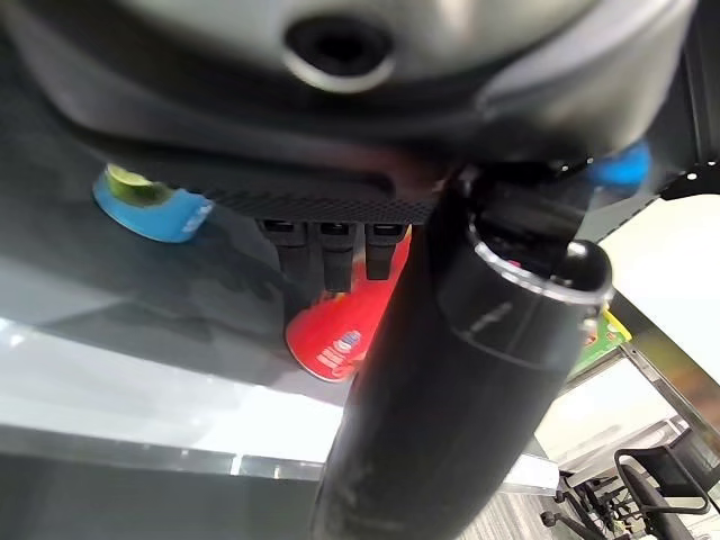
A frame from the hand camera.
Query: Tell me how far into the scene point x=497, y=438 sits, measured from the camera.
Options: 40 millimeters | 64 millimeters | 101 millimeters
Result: 64 millimeters
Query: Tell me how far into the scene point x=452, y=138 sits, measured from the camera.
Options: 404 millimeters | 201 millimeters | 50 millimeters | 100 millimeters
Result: 50 millimeters
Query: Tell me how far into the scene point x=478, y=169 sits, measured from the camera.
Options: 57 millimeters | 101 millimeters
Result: 57 millimeters
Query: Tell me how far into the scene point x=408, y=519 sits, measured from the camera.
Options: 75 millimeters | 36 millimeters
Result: 75 millimeters
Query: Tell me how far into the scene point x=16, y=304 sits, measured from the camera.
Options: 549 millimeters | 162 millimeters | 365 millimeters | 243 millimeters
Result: 162 millimeters
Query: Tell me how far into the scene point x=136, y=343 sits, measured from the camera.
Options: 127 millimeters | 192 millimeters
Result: 192 millimeters
